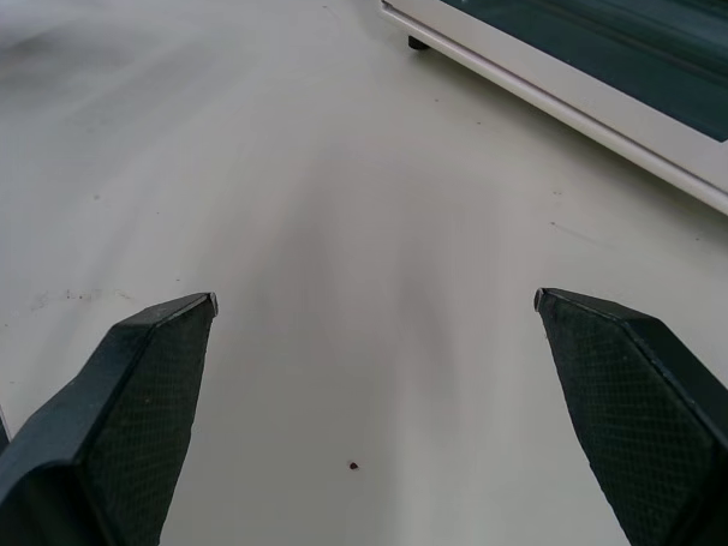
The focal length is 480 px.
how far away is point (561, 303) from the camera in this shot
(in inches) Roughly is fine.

4 in, roughly.

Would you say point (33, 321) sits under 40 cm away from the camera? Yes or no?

yes

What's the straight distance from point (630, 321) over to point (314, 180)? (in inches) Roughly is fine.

8 in or so.

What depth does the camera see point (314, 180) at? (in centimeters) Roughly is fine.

Estimated at 24 cm.

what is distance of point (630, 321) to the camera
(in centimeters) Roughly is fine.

The camera is 8 cm from point (630, 321).

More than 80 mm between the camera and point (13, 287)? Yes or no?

yes

